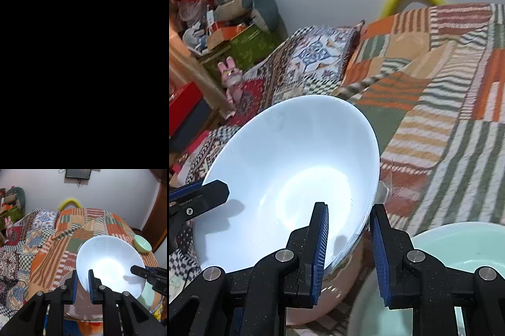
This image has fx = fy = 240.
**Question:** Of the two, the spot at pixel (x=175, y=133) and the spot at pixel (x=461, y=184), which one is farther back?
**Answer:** The spot at pixel (x=175, y=133)

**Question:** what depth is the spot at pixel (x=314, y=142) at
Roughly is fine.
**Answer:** 18 centimetres

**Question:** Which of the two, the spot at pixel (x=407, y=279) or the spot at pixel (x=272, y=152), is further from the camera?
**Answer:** The spot at pixel (x=272, y=152)

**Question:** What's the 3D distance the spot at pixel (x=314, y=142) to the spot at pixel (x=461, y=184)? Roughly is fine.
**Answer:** 17 centimetres

